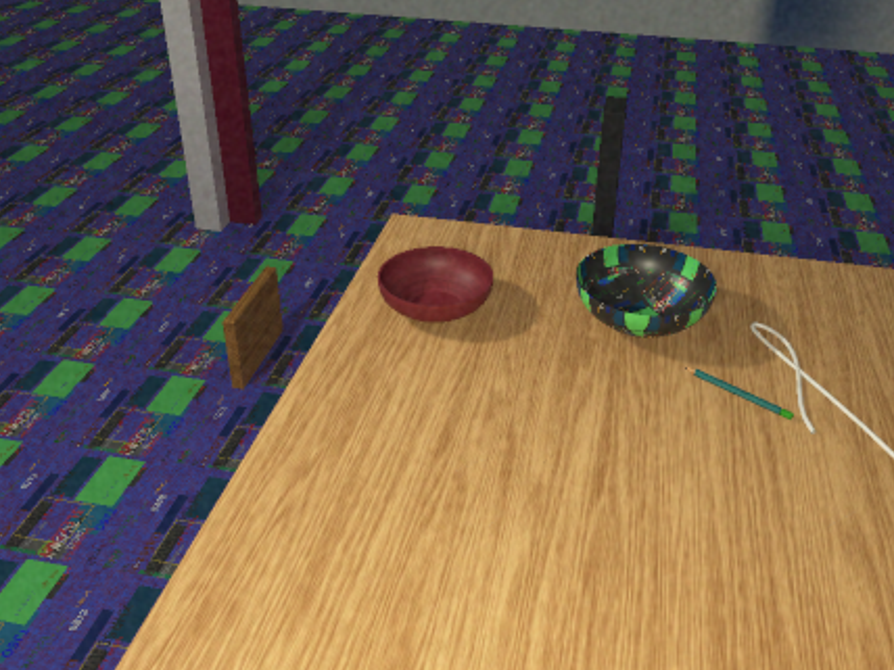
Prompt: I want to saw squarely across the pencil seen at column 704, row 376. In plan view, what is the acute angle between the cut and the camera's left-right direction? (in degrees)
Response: 48°

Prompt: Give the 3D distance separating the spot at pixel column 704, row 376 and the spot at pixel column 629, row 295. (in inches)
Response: 6.9 inches

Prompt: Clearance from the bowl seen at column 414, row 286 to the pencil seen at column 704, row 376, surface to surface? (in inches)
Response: 9.8 inches

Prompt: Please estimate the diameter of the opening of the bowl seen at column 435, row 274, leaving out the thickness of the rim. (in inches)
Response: 5.4 inches

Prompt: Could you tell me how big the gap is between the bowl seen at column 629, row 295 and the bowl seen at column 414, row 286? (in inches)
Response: 4.0 inches

